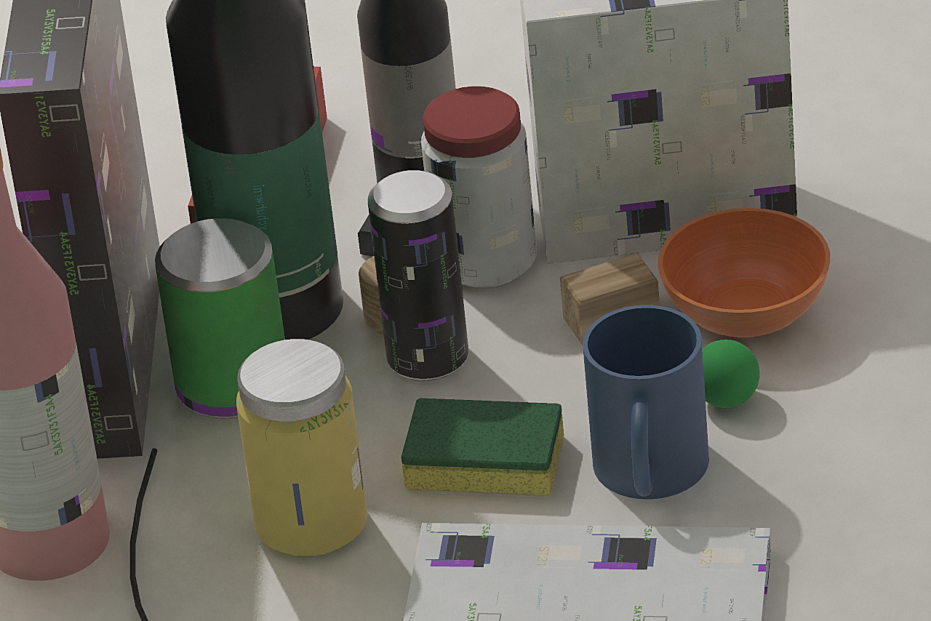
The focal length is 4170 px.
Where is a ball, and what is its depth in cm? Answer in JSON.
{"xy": [729, 373], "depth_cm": 259.6}
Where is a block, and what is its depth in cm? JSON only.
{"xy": [606, 291], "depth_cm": 266.9}
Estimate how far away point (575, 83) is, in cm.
267.1
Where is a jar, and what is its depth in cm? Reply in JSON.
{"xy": [484, 180], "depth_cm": 268.3}
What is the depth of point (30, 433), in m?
2.48
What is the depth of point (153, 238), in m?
2.75
